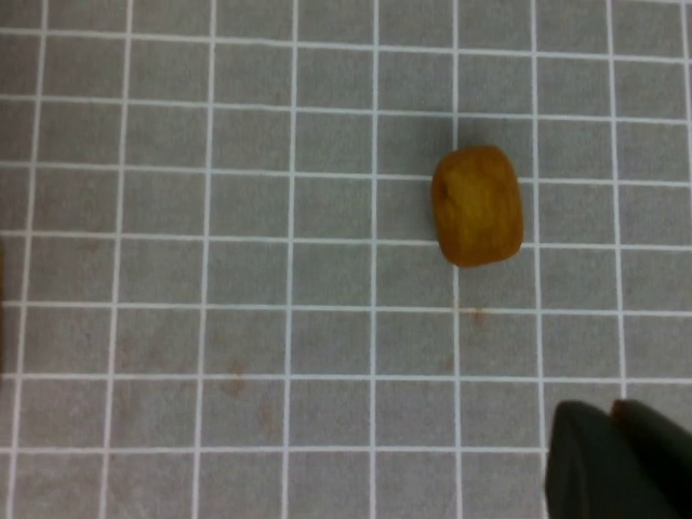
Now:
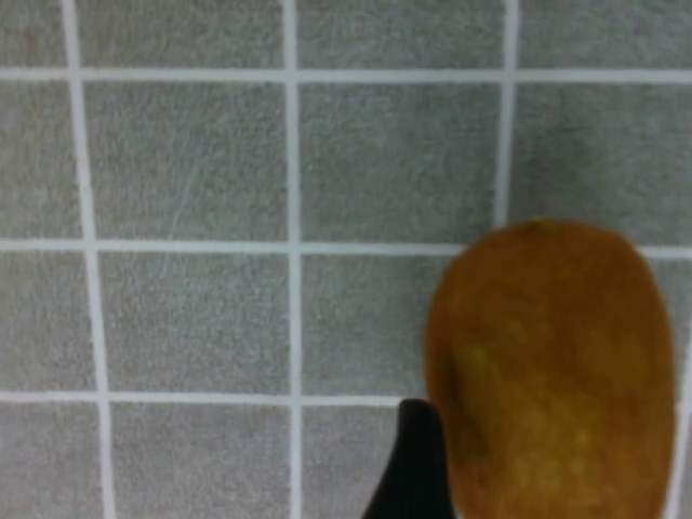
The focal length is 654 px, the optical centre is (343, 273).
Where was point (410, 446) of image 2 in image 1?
on the gripper
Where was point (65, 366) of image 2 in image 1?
[248, 270]
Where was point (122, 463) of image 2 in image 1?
[271, 321]
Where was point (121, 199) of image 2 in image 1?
[278, 194]
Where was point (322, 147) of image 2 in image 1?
[361, 173]
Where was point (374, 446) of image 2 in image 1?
[390, 308]
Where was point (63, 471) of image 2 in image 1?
[242, 326]
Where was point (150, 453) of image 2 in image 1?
[285, 314]
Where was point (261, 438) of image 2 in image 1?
[337, 305]
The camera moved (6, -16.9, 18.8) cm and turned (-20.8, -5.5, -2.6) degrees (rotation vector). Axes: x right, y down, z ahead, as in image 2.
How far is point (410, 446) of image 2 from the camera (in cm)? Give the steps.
Match in image 1: it moves with the camera, so can't triangulate
Depth by eye ≈ 9.8 cm
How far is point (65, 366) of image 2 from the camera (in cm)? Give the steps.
Match in image 1: (248, 270)
Lens distortion: small
With the camera's turn undone = (248, 270) rotated by (20.8, 5.5, 2.6) degrees = (313, 19)
Disparity in y = 19 - 366 = -347 px
Pixels from centre = 19 - 273 = -254 px
Depth = (focal length · move down - pixels from centre · move ahead) / disparity = (654 · (-16.9) - (-254) · 18.8) / (-347) = (-11052.6 - (-4775.2)) / (-347) = -6277.4 / (-347) = 18.1 cm
